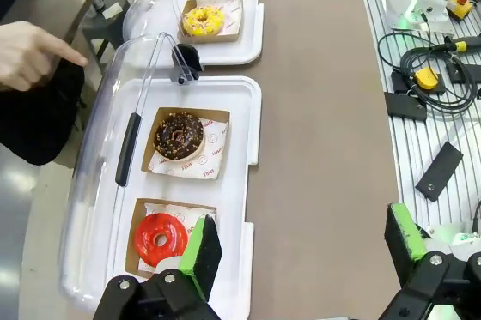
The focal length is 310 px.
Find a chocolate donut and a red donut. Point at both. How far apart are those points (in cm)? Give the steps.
Chocolate donut: pixel (180, 133), depth ≈ 53.9 cm
Red donut: pixel (157, 225), depth ≈ 45.8 cm
Difference across the image ≈ 14.7 cm
Depth difference = 53.9 − 45.8 = 8.1 cm
Straight-line distance = √(difference across the image² + depth difference²) = √(14.7² + 8.1²) = 16.8 cm
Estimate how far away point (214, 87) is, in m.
0.60
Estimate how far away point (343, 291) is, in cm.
43.2
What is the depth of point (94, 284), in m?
0.30
